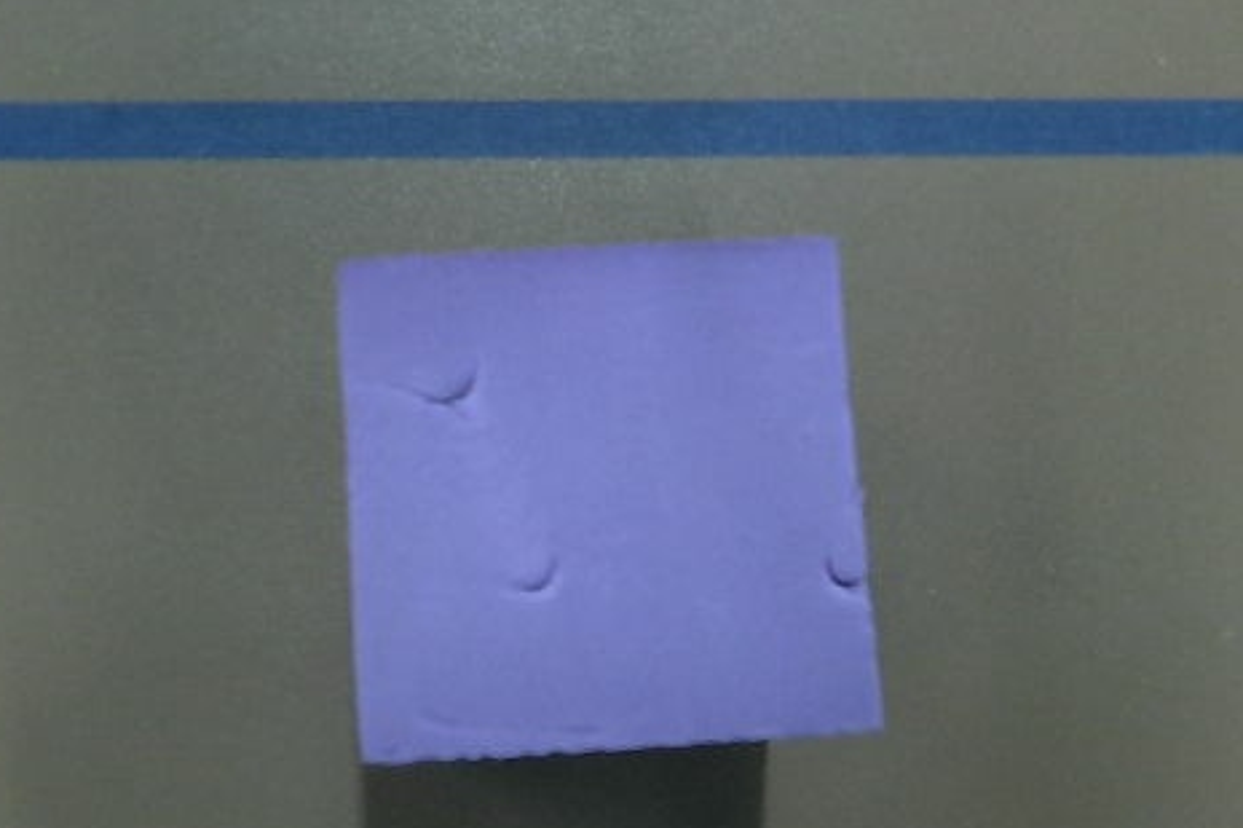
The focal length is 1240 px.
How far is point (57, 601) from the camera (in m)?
0.204
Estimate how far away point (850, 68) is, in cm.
21.6
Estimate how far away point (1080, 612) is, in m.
0.209
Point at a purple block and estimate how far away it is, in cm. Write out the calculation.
Pixel: (604, 491)
Endpoints: (350, 513), (858, 482)
Size in pixels = sqrt((858 - 350)^2 + (513 - 482)^2) = 509 px
Actual size: about 6.1 cm
Distance = focal length * actual size / size in pixels = 1240 * 6.1 / 509 = 14.9 cm
